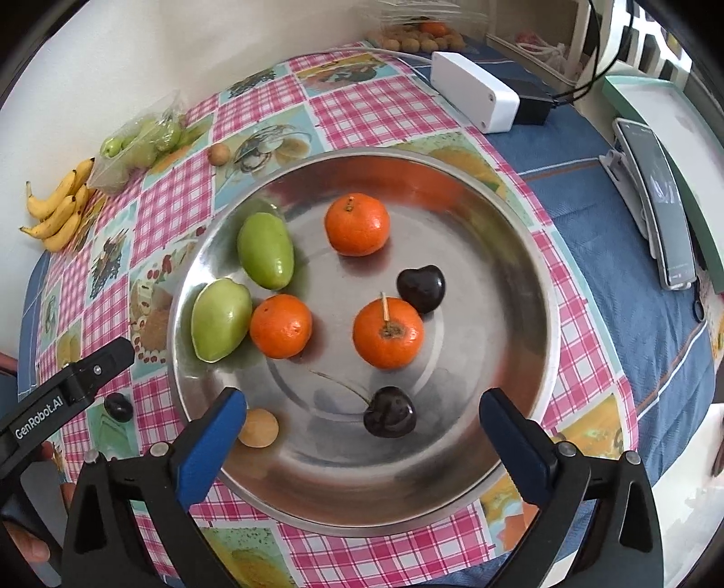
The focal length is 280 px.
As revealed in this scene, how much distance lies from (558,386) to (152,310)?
1.055ft

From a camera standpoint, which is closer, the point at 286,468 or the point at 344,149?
the point at 286,468

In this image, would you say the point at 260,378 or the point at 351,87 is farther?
the point at 351,87

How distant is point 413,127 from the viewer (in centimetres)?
21.2

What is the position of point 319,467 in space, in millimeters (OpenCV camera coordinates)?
(-24, 94, 145)

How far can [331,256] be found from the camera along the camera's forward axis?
0.183 m

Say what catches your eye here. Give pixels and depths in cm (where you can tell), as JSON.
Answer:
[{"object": "phone", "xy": [656, 203]}, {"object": "small brown fruit", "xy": [258, 427], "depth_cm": 13.9}, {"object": "round steel tray", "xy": [480, 281], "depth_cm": 15.9}]

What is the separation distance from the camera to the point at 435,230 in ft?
0.567

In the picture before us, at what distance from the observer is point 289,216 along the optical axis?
0.190 metres

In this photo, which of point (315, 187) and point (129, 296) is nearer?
point (315, 187)

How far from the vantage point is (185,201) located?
0.764ft

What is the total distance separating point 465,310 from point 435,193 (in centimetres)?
7.8

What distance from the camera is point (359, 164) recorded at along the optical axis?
0.172 metres

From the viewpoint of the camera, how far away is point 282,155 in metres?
0.224

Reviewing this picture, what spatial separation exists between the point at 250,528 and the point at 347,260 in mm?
199

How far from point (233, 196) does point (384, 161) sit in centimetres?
14.1

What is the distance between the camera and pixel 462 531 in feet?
0.387

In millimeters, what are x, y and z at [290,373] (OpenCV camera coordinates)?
(-43, 39, 165)
